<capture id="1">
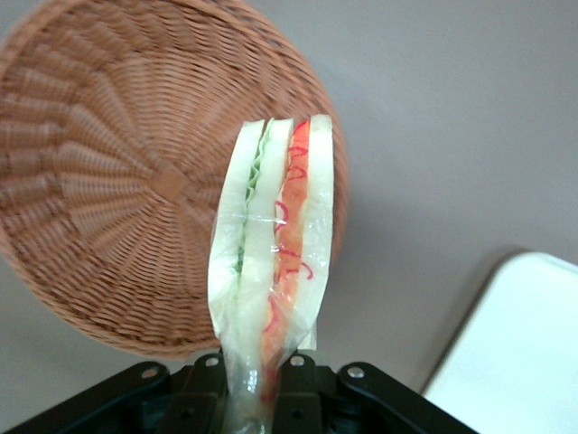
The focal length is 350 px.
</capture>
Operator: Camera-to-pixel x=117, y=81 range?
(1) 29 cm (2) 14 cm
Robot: (1) 29 cm
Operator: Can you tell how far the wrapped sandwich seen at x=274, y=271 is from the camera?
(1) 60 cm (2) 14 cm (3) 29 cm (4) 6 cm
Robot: (2) 14 cm
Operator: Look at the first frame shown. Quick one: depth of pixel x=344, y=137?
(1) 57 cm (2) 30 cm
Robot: (2) 30 cm
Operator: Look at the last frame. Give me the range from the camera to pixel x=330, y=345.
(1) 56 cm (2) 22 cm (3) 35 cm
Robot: (3) 35 cm
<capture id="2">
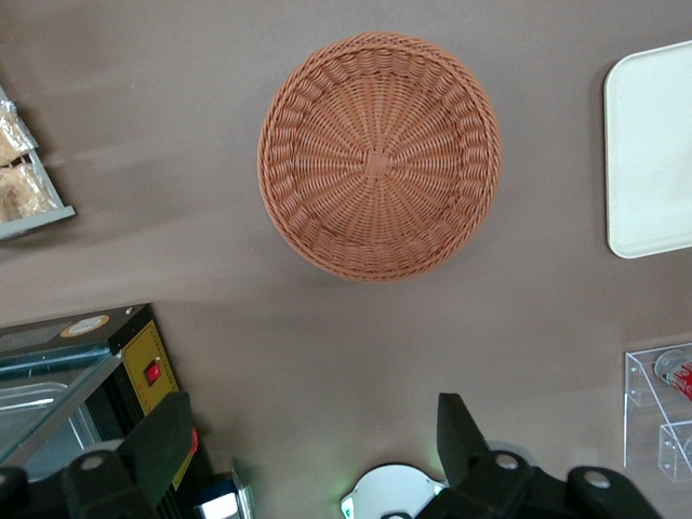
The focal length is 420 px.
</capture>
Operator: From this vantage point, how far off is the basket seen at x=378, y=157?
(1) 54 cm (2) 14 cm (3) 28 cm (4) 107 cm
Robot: (1) 54 cm
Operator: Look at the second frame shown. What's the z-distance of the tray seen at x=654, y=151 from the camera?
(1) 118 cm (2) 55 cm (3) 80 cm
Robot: (2) 55 cm
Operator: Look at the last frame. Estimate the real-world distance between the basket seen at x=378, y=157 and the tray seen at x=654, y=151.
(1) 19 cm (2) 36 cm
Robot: (2) 36 cm
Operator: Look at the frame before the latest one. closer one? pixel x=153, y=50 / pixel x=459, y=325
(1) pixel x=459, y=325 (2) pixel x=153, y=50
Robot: (2) pixel x=153, y=50
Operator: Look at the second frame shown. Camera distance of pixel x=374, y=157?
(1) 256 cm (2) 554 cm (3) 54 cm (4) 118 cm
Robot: (3) 54 cm
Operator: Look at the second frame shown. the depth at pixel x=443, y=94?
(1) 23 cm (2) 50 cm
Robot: (2) 50 cm
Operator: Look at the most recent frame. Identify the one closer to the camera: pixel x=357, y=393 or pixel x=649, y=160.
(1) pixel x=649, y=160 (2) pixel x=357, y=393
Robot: (1) pixel x=649, y=160
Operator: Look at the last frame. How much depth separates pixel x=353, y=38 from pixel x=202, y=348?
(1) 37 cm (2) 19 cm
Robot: (2) 19 cm
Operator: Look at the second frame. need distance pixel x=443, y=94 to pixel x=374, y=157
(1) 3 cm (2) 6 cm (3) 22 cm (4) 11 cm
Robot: (4) 11 cm
